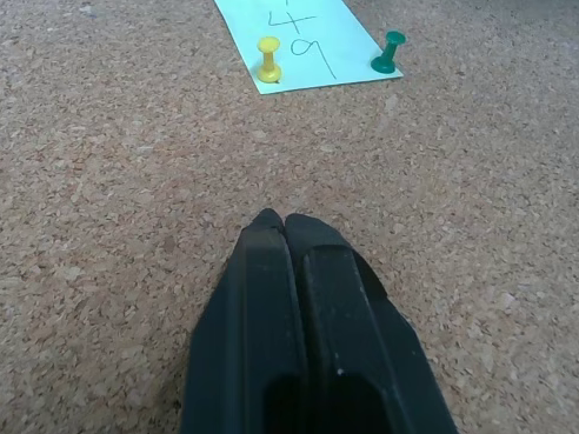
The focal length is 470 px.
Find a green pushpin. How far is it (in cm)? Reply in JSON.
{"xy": [386, 53], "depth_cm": 15.4}
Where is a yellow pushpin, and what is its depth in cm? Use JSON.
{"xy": [270, 59], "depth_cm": 14.2}
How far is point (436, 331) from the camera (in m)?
0.098
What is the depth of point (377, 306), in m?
0.071
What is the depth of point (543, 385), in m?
0.093
